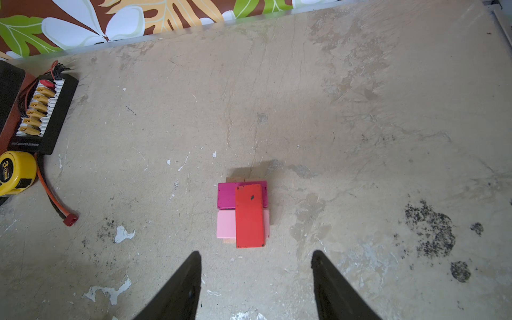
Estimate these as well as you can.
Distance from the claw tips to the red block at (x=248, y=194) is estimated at 105mm.
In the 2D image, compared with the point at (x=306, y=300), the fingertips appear higher.
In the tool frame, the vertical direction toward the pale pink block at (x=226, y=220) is down.
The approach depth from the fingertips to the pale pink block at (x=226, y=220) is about 94mm.
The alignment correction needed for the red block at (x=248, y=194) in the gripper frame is 6mm left and 34mm down.
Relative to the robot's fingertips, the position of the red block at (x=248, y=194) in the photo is higher.
